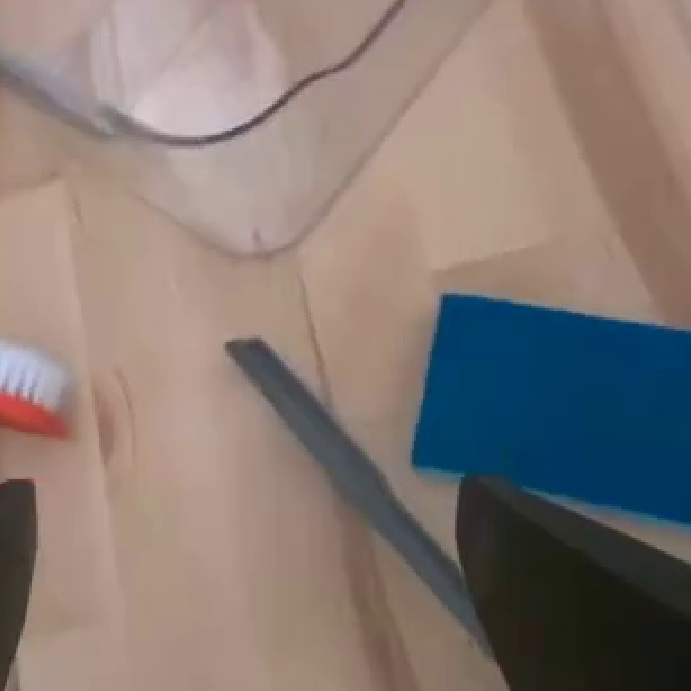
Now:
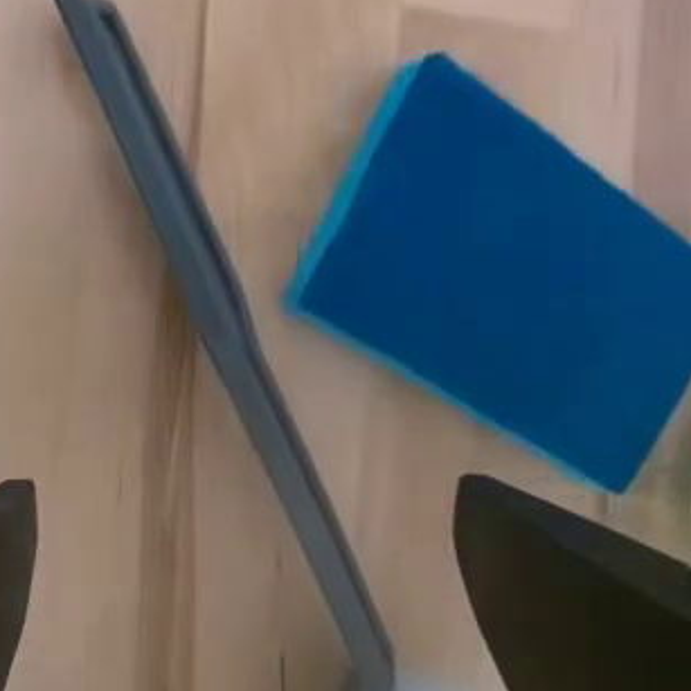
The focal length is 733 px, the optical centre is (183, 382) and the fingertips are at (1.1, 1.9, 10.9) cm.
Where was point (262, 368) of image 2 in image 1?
[402, 511]
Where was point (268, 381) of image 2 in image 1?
[409, 518]
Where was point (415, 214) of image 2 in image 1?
[475, 387]
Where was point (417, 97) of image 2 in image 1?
[448, 321]
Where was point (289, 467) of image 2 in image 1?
[432, 569]
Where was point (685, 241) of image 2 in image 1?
out of view
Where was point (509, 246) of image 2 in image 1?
[558, 385]
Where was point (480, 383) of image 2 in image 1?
[573, 480]
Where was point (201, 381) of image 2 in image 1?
[369, 536]
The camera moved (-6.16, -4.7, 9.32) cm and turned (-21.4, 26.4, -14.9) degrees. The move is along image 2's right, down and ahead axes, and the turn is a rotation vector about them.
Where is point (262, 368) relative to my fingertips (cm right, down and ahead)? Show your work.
Match in image 1: (402, 511)
Lens distortion: small
Corrected for the turn = (402, 511) rotated by (21.4, -26.4, 14.9) degrees = (53, 239)
Disparity in x = 53 - 262 = -209 px
Pixels from centre = 53 - 183 = -130 px
Depth = (focal length * move right - pixels from centre * move ahead) / disparity = (733 * (-6.16) - (-130) * 9.32) / (-209) = (-4515.28 - (-1211.6)) / (-209) = -3303.68 / (-209) = 15.8 cm
Right of the camera = (x - centre x) * depth / focal length = (262 - 183) * 15.8 / 733 = 1.7 cm
Down from the camera = (y - centre y) * depth / focal length = (368 - 382) * 15.8 / 733 = -0.3 cm
Offset = (right, down, depth) - fingertips = (1.7, -0.3, 15.8) - (1.1, 1.9, 10.9) = (0.6, -2.2, 4.9) cm
Between the fingers? no
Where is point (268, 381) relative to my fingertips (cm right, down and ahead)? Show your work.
Match in image 1: (409, 518)
Lens distortion: small
Corrected for the turn = (409, 518) rotated by (21.4, -26.4, 14.9) degrees = (58, 247)
Disparity in x = 58 - 268 = -210 px
Pixels from centre = 58 - 183 = -125 px
Depth = (focal length * move right - pixels from centre * move ahead) / disparity = (733 * (-6.16) - (-125) * 9.32) / (-210) = (-4515.28 - (-1165)) / (-210) = -3350.28 / (-210) = 16.0 cm
Right of the camera = (x - centre x) * depth / focal length = (268 - 183) * 16.0 / 733 = 1.9 cm
Down from the camera = (y - centre y) * depth / focal length = (381 - 382) * 16.0 / 733 = 0.0 cm
Offset = (right, down, depth) - fingertips = (1.9, 0.0, 16.0) - (1.1, 1.9, 10.9) = (0.8, -1.9, 5.1) cm
Between the fingers? no
